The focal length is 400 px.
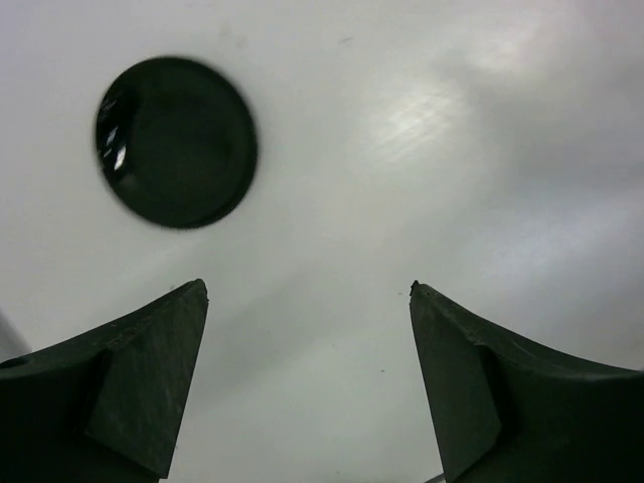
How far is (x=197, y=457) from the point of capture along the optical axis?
1.380ft

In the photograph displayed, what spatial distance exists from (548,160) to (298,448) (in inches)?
14.76

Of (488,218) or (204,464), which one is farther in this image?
(204,464)

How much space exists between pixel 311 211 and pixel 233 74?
14.0 cm

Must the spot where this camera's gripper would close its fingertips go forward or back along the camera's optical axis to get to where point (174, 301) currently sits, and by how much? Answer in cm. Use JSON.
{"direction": "back", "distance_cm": 2.9}

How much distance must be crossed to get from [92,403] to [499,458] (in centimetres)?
8.1

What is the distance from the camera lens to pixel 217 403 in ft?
1.338

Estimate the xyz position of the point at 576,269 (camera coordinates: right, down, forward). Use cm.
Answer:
(23.4, 2.6, 36.6)

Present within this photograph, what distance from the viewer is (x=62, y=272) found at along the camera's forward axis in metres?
0.390

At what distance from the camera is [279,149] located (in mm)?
359

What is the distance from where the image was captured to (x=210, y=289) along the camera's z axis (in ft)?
1.267

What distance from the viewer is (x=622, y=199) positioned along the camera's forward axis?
0.353 meters

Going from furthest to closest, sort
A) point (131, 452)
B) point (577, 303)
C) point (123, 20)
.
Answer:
point (577, 303), point (123, 20), point (131, 452)

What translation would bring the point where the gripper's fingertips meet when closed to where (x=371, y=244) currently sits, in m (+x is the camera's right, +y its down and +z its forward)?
(0.050, -0.016, 0.222)

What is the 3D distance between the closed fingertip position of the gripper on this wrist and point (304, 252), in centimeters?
22.7

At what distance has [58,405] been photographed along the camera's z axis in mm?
67

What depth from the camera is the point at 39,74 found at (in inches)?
14.04

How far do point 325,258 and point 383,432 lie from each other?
194mm

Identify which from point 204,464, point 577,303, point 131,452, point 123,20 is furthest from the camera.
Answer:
point 204,464

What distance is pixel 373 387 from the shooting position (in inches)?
15.63

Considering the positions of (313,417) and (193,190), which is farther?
(313,417)

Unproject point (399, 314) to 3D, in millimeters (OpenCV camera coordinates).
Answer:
(72, 70, 382)

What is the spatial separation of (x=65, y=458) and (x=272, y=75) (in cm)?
33.4

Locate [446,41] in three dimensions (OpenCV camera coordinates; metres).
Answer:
(0.104, -0.172, 0.336)

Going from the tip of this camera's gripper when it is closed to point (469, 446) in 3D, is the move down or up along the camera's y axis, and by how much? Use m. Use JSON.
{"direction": "down", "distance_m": 0.029}

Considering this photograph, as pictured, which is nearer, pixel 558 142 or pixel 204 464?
pixel 558 142

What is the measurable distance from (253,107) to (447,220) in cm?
20.5
